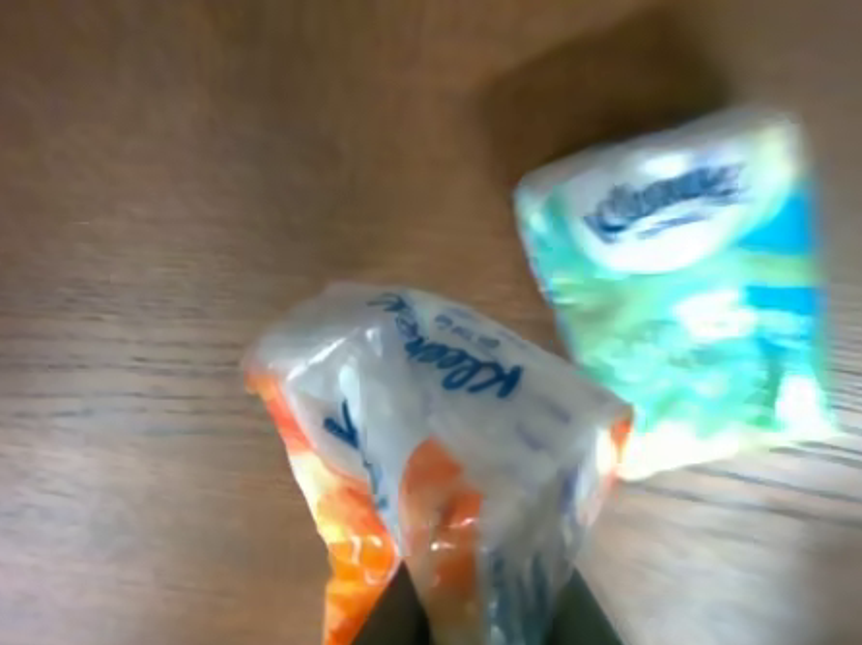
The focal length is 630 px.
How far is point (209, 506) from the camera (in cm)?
19.7
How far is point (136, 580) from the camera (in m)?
0.212
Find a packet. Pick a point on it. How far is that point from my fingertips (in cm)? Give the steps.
Where the fingertips would meet: at (486, 570), depth ≈ 9.5 cm
Packet: at (665, 221), depth ≈ 12.4 cm
Forward = object depth − fingertip depth = 12.4 − 9.5 = 2.9 cm
Right of the fingertips ≈ 3.5 cm
Down from the fingertips ≈ -5.9 cm
Distance = √(forward² + right² + down²) = √(2.9² + 3.5² + (-5.9)²) = 7.4 cm
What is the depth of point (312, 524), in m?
0.198
